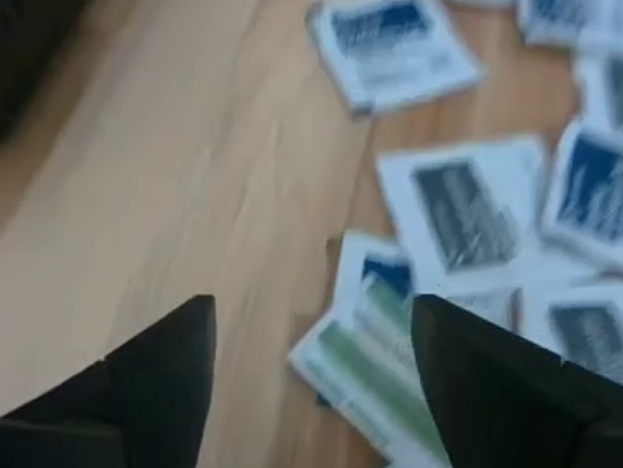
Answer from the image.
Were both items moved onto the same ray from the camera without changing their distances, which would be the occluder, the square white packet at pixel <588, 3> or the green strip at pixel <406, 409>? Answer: The green strip
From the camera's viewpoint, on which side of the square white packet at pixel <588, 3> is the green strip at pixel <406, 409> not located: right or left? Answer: Right
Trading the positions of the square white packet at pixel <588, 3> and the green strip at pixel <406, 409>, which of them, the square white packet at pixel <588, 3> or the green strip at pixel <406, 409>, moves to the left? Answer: The square white packet
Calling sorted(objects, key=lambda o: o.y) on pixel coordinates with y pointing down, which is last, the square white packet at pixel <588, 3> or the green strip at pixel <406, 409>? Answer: The green strip
